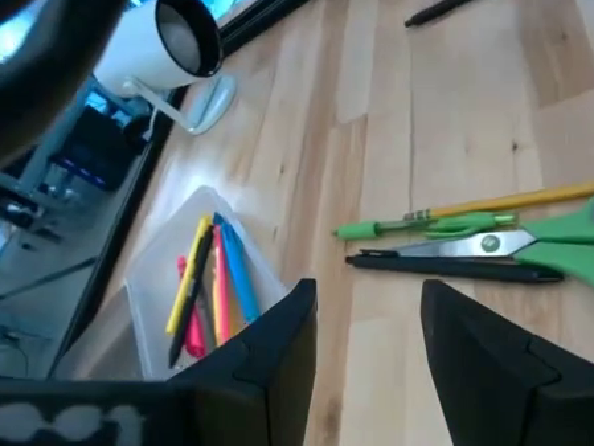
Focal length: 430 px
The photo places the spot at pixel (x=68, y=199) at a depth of 3472mm.
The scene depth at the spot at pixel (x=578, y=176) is 229mm.
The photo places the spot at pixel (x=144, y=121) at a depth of 738mm.
